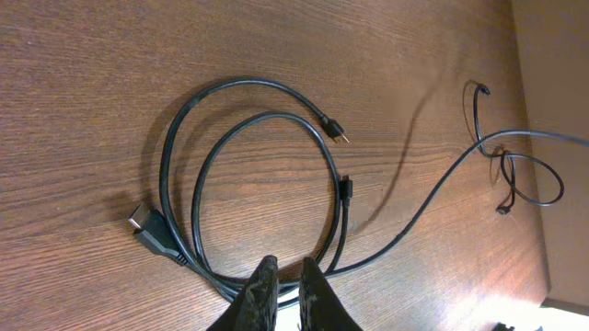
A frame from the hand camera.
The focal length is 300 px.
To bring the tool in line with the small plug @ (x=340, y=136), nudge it right.
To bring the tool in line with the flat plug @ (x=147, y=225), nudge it left.
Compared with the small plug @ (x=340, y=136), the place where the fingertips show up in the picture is lower.
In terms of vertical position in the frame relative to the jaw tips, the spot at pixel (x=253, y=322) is further down.
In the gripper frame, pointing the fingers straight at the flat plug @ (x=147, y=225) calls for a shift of 9 cm to the left and 5 cm down.
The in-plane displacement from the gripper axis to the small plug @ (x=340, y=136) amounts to 5 cm to the right and 4 cm down.
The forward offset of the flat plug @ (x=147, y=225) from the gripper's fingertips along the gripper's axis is 8 cm.
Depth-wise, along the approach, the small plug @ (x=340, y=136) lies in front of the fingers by 23 cm.
